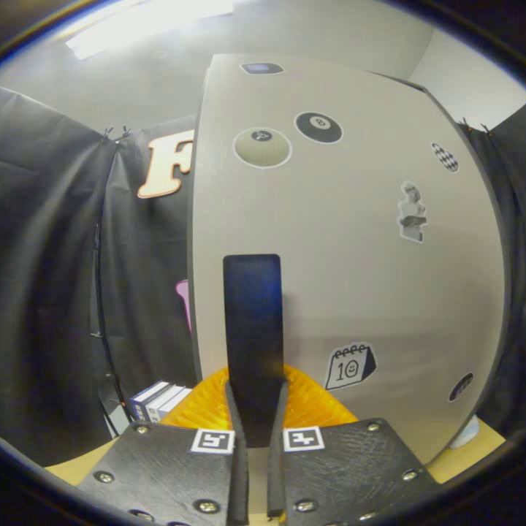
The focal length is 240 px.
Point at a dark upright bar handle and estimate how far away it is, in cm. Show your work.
Location: (253, 329)
Edges: (227, 352), (283, 349)
Apparent size = √((283 - 227)² + (352 - 349)²) = 56 px
Real size ≈ 2.7 cm
Depth = focal length × real size / apparent size = 240 × 2.7 / 56 = 11.6 cm
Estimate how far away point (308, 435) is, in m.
0.063
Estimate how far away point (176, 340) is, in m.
0.518
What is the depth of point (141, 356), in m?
0.507
